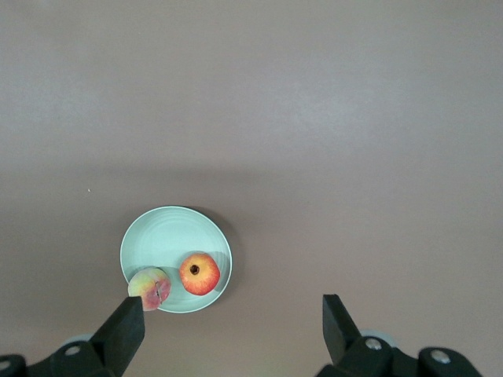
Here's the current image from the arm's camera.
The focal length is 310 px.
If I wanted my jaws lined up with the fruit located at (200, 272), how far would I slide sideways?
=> Should be 83 mm to the left.
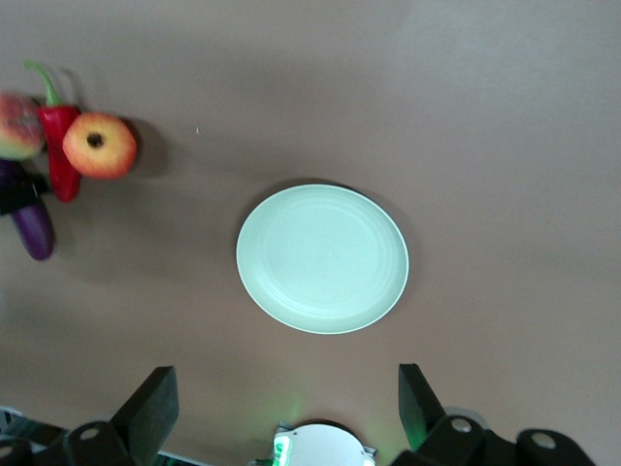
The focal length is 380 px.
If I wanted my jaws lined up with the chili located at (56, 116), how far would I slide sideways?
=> Should be 289 mm to the left.
